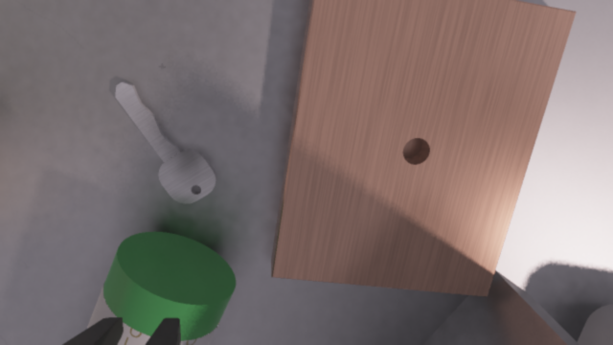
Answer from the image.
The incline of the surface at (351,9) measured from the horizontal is 0°.
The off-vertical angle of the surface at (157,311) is 87°.
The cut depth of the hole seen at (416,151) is 9 millimetres.
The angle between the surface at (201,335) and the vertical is 42°.
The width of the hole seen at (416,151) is 11 millimetres.
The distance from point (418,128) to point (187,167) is 89 millimetres.
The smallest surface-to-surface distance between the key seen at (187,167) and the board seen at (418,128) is 26 millimetres.
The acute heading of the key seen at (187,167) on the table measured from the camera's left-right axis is 59°.
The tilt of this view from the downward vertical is 18°.
